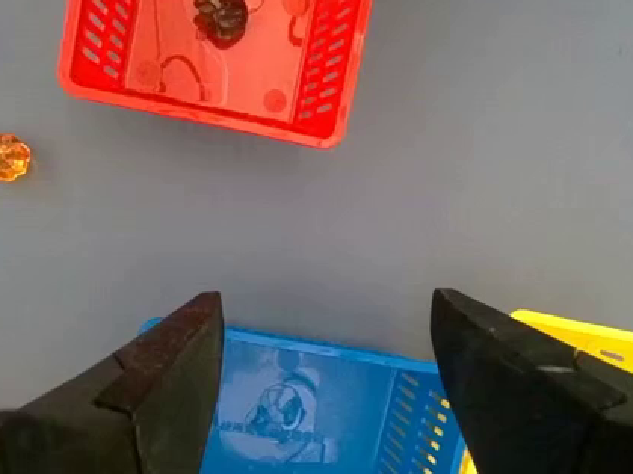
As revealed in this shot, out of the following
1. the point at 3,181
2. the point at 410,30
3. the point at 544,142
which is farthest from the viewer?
the point at 544,142

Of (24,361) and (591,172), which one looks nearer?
(24,361)

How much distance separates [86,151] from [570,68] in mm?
269

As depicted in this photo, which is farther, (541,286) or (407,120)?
(541,286)

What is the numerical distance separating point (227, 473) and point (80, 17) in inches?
8.98

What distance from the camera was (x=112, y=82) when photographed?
21.5 cm

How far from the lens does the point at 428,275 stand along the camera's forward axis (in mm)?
279

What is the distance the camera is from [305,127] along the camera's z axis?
230 mm

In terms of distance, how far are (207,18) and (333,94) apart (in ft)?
0.25

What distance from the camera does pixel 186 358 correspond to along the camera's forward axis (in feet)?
0.25

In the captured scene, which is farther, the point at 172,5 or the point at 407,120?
the point at 407,120

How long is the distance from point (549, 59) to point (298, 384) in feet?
0.75

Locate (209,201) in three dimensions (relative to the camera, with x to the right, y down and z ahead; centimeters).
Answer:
(-5.5, -1.8, 24.7)

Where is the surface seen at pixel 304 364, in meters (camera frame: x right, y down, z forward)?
(-0.007, 0.069, 0.264)

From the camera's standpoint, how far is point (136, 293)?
9.53 inches

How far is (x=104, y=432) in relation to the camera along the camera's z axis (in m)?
0.05

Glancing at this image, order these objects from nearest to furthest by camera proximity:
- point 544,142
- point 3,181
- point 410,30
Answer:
point 3,181, point 410,30, point 544,142

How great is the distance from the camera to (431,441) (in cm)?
24.2

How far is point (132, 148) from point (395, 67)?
144 millimetres

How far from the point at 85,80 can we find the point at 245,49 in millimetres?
86

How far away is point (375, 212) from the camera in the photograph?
26.9 centimetres

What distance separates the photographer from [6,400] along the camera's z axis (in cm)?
23.1

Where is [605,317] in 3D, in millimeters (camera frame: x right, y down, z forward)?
(173, 49, 308)
